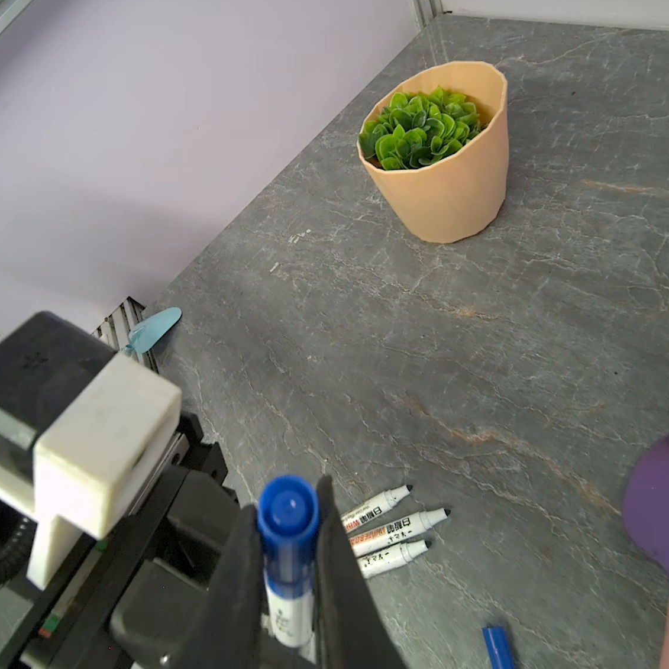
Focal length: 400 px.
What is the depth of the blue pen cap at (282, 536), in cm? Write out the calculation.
True span ≈ 1.1 cm
Edge pixels: (261, 536), (316, 536)
Apparent span = 316 - 261 = 55 px
Depth = focal length × true span / apparent span = 400 × 1.1 / 55 = 8.0 cm
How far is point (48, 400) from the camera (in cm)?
9.3
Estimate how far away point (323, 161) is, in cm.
63.5
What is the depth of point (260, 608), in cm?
7.0
